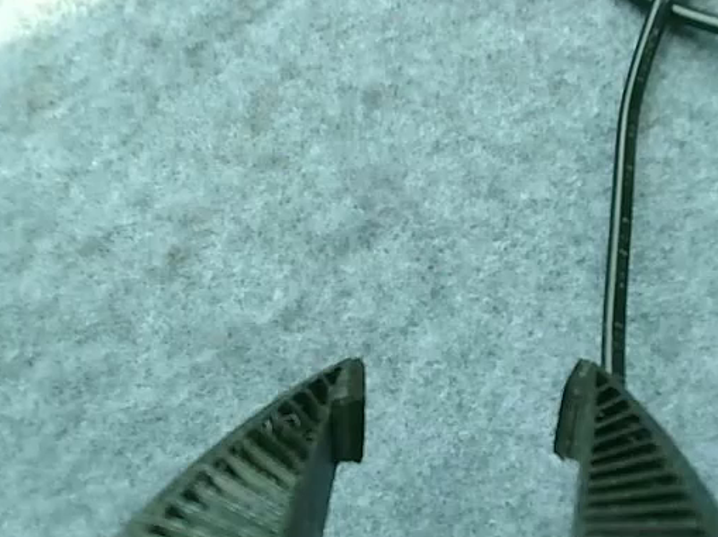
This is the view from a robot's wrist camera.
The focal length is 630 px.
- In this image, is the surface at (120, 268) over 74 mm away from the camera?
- yep
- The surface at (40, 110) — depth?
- 181 mm
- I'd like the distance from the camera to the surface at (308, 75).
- 172 mm
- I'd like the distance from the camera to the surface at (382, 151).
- 164 mm
